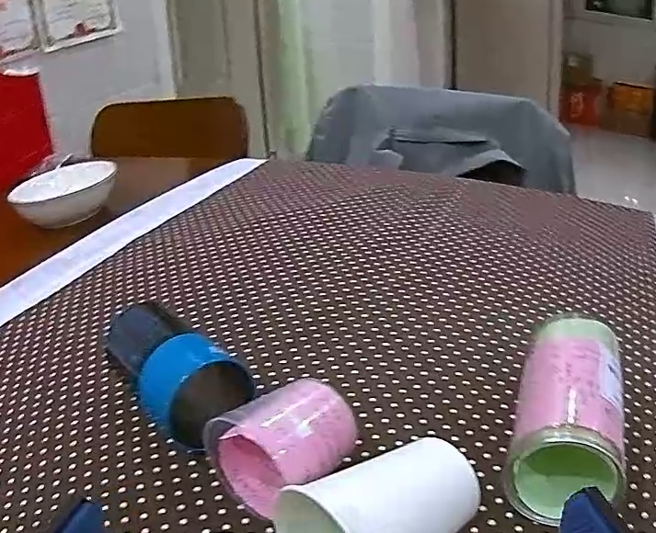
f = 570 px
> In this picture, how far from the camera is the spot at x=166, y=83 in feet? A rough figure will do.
6
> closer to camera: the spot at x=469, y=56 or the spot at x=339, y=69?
spot at x=339, y=69
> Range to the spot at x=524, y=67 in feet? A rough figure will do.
12
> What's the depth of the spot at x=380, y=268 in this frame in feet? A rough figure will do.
2
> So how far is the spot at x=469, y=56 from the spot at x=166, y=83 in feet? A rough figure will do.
8
